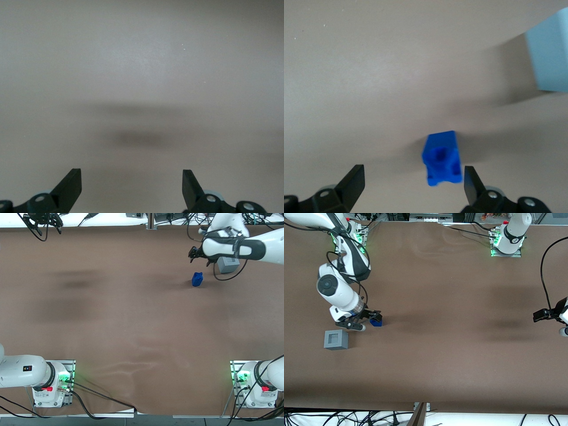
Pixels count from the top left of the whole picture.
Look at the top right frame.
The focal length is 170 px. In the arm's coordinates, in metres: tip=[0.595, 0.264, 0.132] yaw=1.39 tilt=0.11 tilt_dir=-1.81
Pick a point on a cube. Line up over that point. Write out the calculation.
Cube: at (549, 57)
Going straight down, the gripper lands at: (431, 128)
Error right in the image: about 0.156 m
Error up in the image: about 0.104 m
Image right, in the arm's axes = (cos(yaw), sin(yaw)) = (cos(1.39), sin(1.39)) = (0.180, 0.984)
Image up, in the arm's axes = (-sin(yaw), cos(yaw)) = (-0.984, 0.180)
Move = error right * image right + error up * image up = 0.156 * (0.180, 0.984) + 0.104 * (-0.984, 0.180) = (-0.074, 0.172) m
New position = tip + move = (0.595, 0.264) + (-0.074, 0.172) = (0.521, 0.436) m
Length of the move = sqrt((-0.074)^2 + 0.172^2) = 0.187 m
Lined up before moving (within 0.02 m)? 0.187 >= 0.02, so no
